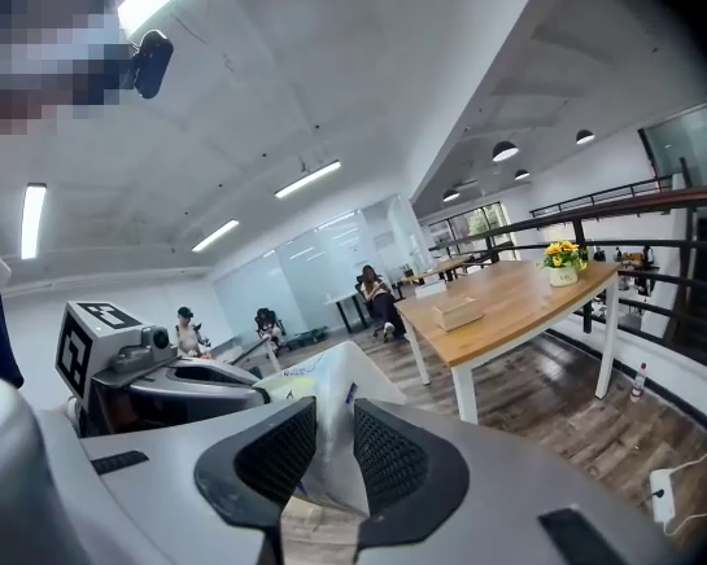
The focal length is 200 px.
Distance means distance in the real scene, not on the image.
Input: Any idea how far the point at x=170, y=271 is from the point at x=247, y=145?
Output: 3.00 m.
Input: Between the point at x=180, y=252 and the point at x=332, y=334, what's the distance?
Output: 4.06 m.
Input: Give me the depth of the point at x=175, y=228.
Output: 3.40 m.
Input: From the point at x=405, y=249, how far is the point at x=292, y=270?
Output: 2.60 m.
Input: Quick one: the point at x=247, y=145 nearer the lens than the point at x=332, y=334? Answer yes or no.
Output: Yes.
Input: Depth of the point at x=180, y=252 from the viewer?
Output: 3.59 m.
